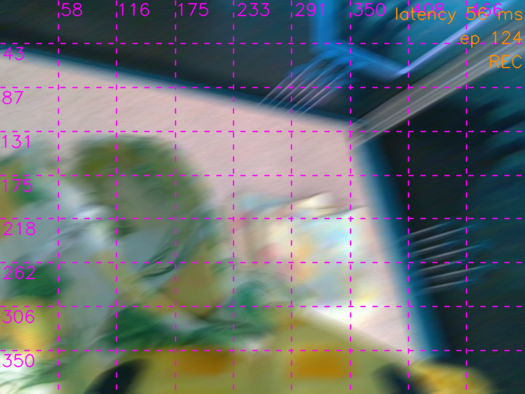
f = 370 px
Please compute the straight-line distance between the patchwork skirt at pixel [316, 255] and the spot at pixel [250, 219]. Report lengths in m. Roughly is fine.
~0.13 m
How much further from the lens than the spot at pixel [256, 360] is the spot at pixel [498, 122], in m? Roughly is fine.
I'd say 0.58 m.
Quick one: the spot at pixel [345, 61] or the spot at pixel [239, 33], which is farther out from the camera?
the spot at pixel [345, 61]
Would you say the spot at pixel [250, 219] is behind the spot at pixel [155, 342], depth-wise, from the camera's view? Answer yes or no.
yes
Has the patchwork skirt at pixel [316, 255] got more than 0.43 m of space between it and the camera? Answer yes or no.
yes
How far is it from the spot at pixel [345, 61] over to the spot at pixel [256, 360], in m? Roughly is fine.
That's roughly 0.62 m.
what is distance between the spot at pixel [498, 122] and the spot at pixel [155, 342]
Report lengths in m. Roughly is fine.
Around 0.74 m, point to point.
